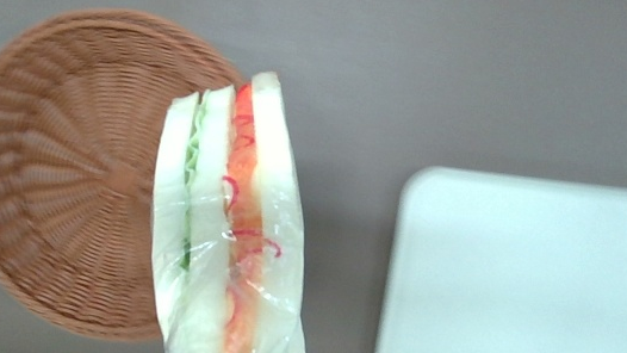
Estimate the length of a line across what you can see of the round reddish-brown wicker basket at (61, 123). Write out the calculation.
Actual size ~ 28.0 cm
Edges: (31, 309), (129, 11)
Size in pixels = sqrt((129 - 31)**2 + (309 - 11)**2) = 314 px
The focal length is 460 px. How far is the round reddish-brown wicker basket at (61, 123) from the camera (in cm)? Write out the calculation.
Distance = focal length * actual size / size in pixels = 460 * 28.0 / 314 = 41.0 cm
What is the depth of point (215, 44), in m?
0.431
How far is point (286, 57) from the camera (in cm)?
43.1
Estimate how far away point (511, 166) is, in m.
0.436
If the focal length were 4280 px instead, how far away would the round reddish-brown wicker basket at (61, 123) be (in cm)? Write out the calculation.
Distance = focal length * actual size / size in pixels = 4280 * 28.0 / 314 = 381.7 cm
